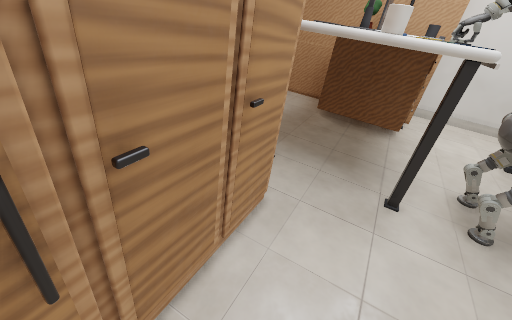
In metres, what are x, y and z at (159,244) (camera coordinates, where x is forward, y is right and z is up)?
(0.530, -0.211, -0.184)

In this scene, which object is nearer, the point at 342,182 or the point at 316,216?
the point at 316,216

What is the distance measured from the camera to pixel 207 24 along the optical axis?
1.376 feet

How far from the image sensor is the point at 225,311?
71.4cm

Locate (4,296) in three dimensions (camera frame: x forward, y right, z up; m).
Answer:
(0.291, -0.301, -0.164)

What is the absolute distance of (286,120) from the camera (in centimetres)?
211.9

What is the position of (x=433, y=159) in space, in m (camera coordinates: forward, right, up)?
(1.844, 1.348, 0.004)

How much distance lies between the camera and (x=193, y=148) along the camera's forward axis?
20.16 inches

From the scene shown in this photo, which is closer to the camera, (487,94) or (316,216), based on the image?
(316,216)

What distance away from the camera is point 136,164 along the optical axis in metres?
0.394

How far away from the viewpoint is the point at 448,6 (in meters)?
2.026

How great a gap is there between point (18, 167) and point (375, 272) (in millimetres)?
1033

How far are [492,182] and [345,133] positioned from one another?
101.5 cm

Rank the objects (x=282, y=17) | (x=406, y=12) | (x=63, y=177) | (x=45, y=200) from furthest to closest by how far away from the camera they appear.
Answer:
(x=406, y=12), (x=282, y=17), (x=63, y=177), (x=45, y=200)

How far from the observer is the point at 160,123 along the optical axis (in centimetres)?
40.7

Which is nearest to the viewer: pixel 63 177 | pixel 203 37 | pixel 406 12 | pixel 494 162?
pixel 63 177

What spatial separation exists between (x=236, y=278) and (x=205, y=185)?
1.272ft

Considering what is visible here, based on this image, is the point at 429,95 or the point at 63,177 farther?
the point at 429,95

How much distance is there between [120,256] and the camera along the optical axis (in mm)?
441

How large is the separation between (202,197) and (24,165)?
385 mm

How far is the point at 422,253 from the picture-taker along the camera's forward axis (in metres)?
1.015

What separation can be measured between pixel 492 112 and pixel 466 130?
264mm

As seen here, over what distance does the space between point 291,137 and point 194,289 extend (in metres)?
1.300
